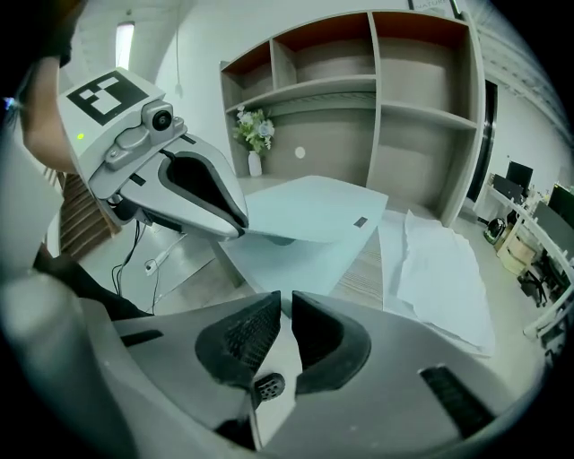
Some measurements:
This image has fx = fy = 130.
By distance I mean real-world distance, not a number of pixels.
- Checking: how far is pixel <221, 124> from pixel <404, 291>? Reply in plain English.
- Best guess: 115.8 cm.
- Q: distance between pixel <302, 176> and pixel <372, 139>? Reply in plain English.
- About 32.0 cm.
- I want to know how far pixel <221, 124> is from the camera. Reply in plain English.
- Depth: 73.3 cm.
